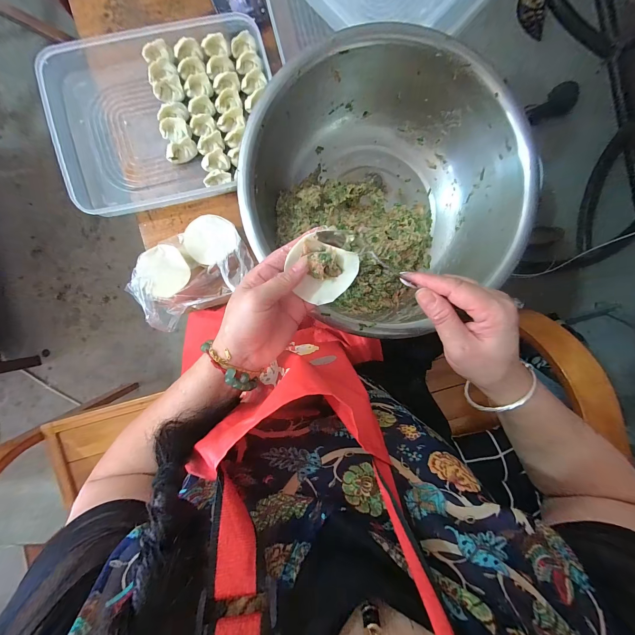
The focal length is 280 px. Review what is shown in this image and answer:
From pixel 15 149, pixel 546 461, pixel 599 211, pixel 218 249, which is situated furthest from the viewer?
pixel 599 211

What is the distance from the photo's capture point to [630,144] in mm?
1136

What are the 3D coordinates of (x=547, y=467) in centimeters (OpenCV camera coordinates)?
(24.1, 15.7, 29.4)

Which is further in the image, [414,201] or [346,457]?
[414,201]

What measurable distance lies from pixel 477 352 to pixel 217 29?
0.597 m

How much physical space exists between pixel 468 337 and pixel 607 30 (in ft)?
5.844

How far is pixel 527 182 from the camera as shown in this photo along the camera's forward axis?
1.233 feet

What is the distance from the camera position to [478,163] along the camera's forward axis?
16.95 inches

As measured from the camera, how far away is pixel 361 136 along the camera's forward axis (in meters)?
0.473

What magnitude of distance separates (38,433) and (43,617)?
25.59 inches

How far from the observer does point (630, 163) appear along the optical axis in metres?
1.150

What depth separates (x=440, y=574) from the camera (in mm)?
165

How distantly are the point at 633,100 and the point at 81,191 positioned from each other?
186.2 cm

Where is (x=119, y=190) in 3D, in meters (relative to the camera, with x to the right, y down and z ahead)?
(-0.329, -0.211, 0.466)

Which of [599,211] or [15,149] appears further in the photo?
[599,211]

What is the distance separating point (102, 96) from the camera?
18.07 inches

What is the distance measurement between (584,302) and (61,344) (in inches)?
78.29

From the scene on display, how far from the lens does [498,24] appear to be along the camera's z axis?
1124 millimetres

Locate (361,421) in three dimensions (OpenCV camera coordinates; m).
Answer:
(0.038, 0.089, 0.240)

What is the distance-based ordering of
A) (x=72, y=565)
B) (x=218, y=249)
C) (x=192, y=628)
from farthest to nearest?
(x=218, y=249)
(x=72, y=565)
(x=192, y=628)

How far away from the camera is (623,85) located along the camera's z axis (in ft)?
3.650

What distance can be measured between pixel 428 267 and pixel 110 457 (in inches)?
20.21

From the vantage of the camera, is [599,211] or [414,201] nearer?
[414,201]
